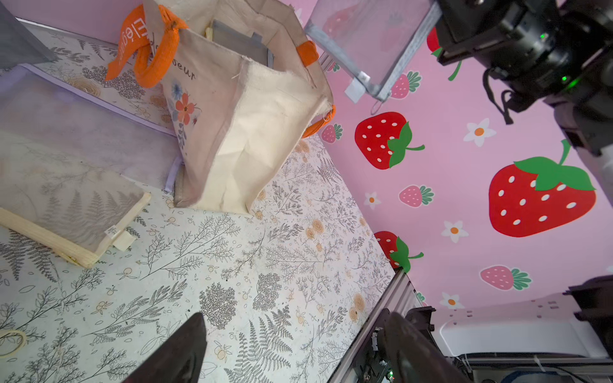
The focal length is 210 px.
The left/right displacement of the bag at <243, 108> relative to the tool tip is 6.7 centimetres left.
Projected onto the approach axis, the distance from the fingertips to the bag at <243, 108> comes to 21.4 centimetres.
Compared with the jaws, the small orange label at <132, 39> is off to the left.
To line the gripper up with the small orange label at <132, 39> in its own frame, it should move 24.5 centimetres left and 14.2 centimetres up.
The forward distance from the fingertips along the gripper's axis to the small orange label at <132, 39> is 32.0 centimetres.
